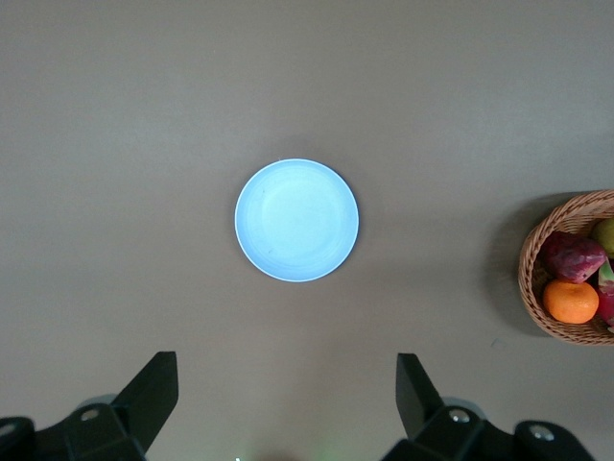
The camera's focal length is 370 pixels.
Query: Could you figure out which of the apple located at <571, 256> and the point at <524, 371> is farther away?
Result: The point at <524, 371> is more distant.
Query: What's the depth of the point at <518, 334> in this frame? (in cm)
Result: Looks like 65.0 cm.
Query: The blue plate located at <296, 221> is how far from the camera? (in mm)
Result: The depth is 619 mm.
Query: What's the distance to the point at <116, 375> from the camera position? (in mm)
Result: It's about 678 mm away.
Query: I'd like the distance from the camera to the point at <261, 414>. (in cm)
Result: Looks like 68.6 cm.
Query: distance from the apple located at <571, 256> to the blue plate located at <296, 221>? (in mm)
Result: Roughly 416 mm in a straight line.
